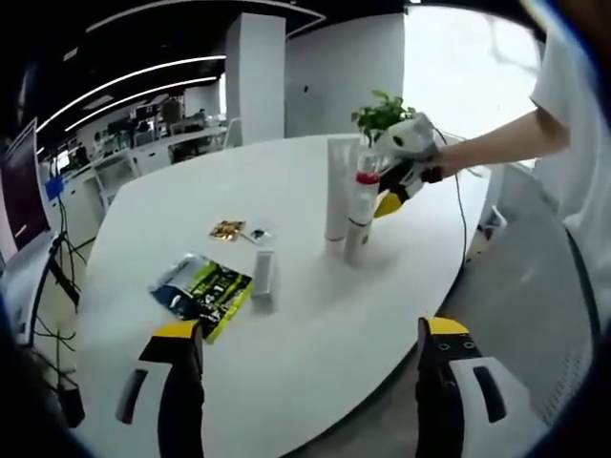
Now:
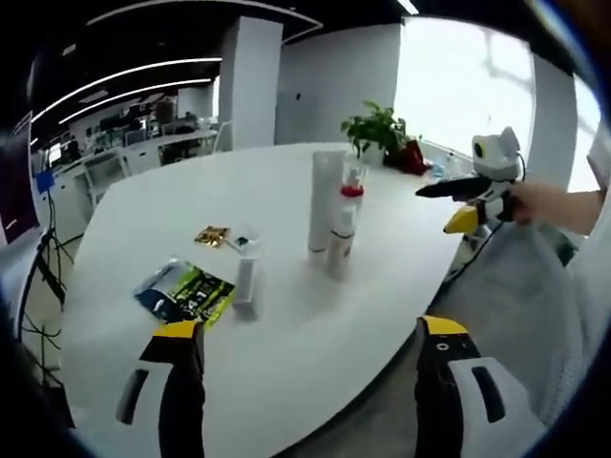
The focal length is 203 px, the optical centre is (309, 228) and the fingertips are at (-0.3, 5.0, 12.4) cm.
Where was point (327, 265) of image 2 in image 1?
[346, 253]
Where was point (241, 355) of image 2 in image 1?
[258, 348]
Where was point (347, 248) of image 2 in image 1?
[365, 236]
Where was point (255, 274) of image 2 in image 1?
[273, 265]
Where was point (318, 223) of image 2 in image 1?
[334, 212]
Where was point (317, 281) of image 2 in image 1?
[336, 269]
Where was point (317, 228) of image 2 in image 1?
[334, 217]
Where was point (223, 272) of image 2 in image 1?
[240, 265]
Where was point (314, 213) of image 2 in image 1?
[330, 202]
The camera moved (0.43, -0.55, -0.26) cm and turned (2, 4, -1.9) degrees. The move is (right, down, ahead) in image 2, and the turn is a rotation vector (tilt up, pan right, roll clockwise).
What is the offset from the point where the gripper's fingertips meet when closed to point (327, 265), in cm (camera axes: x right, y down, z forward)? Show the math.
In image 1: (346, 253)
Lens distortion: small
With the camera's turn undone = (346, 253) rotated by (-2, -4, 1.9) degrees = (331, 261)
Disparity in x = 331 - 327 = 4 px, too small to triangulate
Depth by eye ~ 32.5 cm
Right of the camera = (x - centre x) * depth / focal length = (327 - 309) * 32.5 / 203 = 2.9 cm
Down from the camera = (y - centre y) * depth / focal length = (265 - 228) * 32.5 / 203 = 5.9 cm
From the fingertips = (right, down, depth) - fingertips = (2.9, 5.9, 32.5) - (-0.3, 5.0, 12.4) = (3.2, 0.9, 20.1) cm
Would the fingertips close on that exact spot? no
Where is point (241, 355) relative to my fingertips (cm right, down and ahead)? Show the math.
In image 1: (258, 348)
Lens distortion: too large to triangulate
Depth by eye ~ 19.6 cm
Right of the camera ~ -8.2 cm
Down from the camera ~ 15.0 cm
From the fingertips = (right, down, depth) - fingertips = (-8.2, 15.0, 19.6) - (-0.3, 5.0, 12.4) = (-7.9, 10.0, 7.2) cm
Would the fingertips close on that exact spot? no
